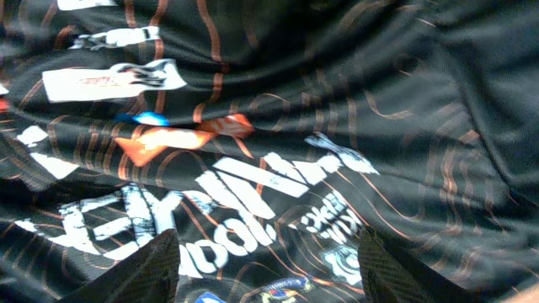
Query: Where is the printed garment near (x=264, y=124) left-right relative to the gripper fingers, and how far?
Result: 2 millimeters to the left
Query: vertical gripper-frame offset to the printed garment near (x=264, y=124)?
Result: 11 millimeters up
Query: In the direction the gripper is pointing, how far off is the printed garment near (x=264, y=124)?
Result: about 99 millimeters
